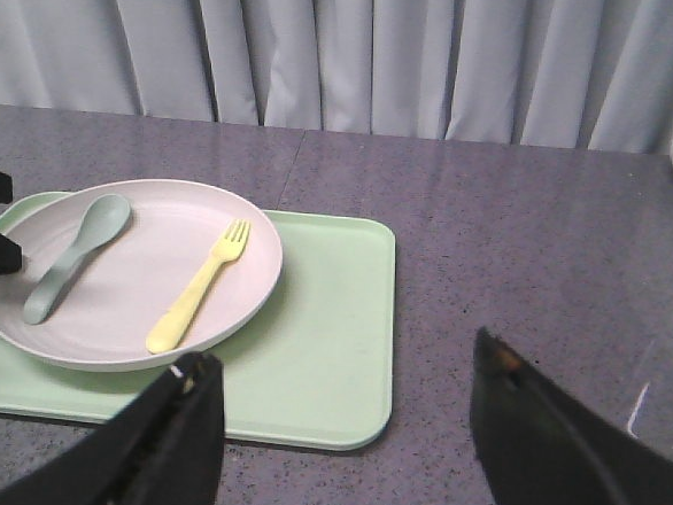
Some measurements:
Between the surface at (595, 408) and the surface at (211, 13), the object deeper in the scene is the surface at (211, 13).
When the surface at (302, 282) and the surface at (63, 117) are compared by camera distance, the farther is the surface at (63, 117).
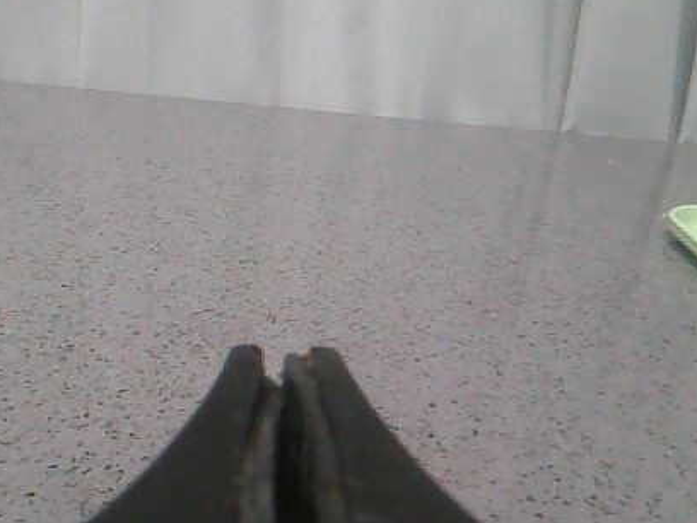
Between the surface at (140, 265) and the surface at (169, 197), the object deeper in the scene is the surface at (169, 197).
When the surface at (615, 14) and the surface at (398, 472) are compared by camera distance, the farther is the surface at (615, 14).
